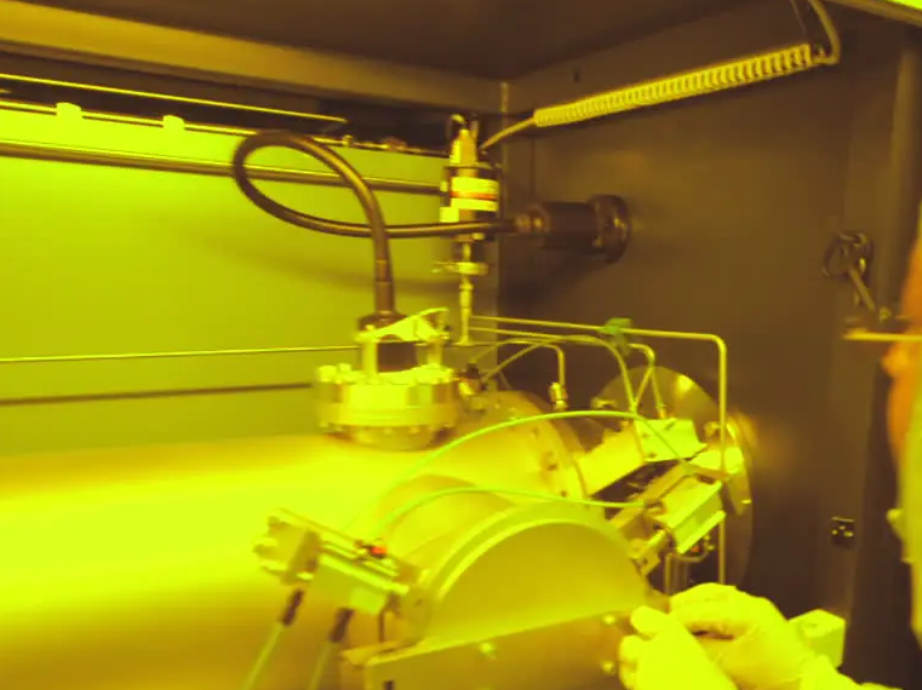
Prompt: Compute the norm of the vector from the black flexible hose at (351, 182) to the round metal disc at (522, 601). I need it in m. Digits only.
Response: 0.575

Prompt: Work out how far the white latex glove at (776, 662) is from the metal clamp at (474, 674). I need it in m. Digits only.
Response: 0.296

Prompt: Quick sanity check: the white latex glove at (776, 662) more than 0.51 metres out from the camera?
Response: Yes

